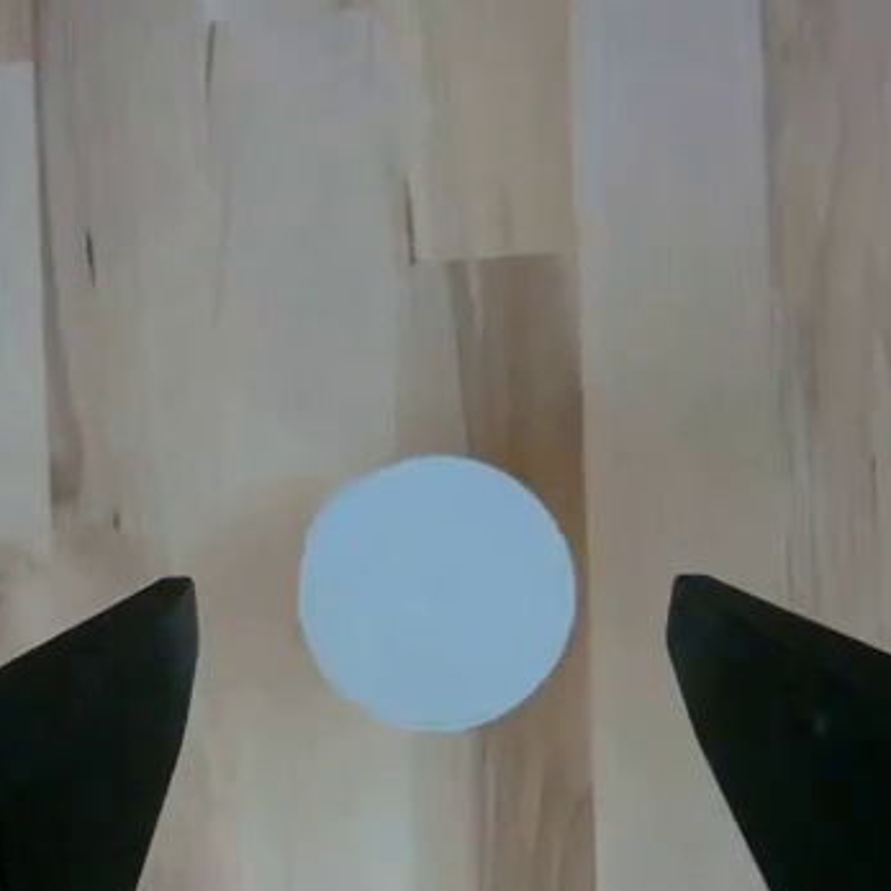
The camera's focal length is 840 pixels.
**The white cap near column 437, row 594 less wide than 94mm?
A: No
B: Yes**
B: Yes

